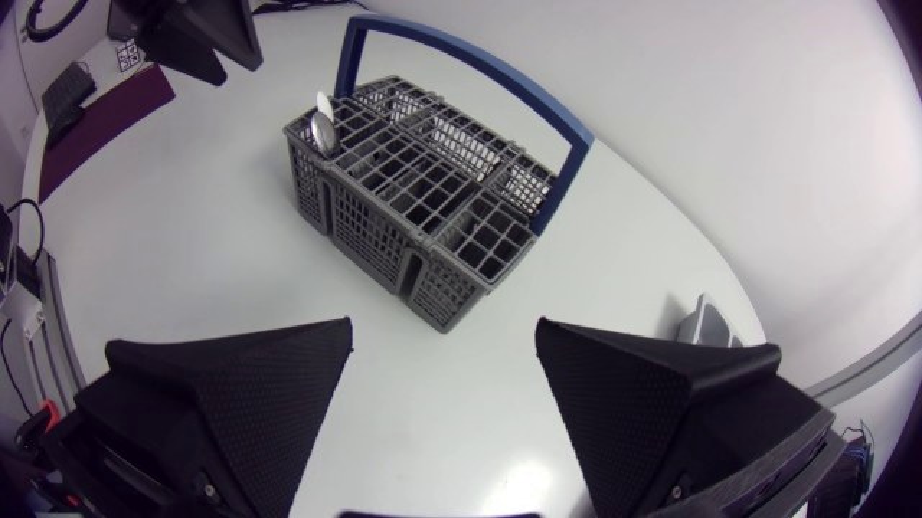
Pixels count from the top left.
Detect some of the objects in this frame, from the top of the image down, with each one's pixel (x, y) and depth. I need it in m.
1. gray metal object: [324, 135], 0.222 m
2. gray metal object: [431, 203], 0.248 m
3. gray metal object: [706, 325], 0.376 m

